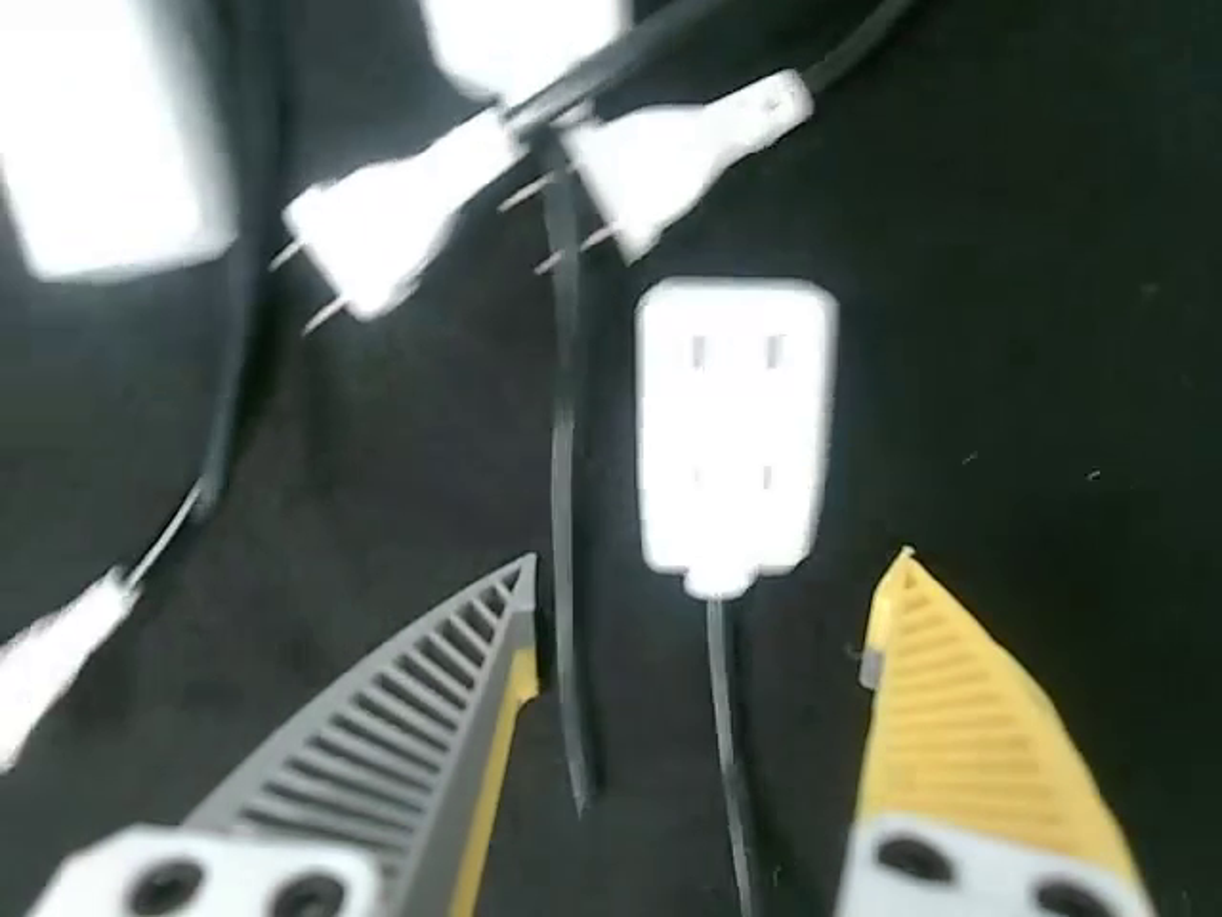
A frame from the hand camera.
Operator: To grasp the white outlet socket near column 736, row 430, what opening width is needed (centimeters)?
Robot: Probably around 3.5 cm.
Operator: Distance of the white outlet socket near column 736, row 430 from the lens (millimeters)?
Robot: Roughly 157 mm from the viewpoint.
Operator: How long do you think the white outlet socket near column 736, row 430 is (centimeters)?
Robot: Probably 6.0 cm.
